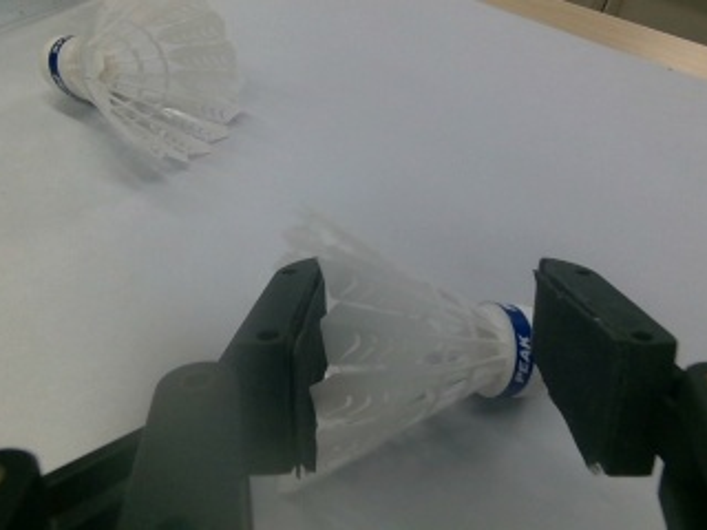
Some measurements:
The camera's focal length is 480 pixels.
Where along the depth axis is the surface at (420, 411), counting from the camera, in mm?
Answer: approximately 124 mm
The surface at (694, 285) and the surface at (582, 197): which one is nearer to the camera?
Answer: the surface at (694, 285)
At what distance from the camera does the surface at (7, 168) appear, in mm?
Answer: approximately 192 mm
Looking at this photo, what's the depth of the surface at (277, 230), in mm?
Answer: approximately 176 mm
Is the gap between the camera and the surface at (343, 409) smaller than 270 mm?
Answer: yes
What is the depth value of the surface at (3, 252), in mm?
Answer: approximately 166 mm
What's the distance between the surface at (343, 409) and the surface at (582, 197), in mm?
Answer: approximately 141 mm
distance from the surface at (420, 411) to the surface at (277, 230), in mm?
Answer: approximately 86 mm
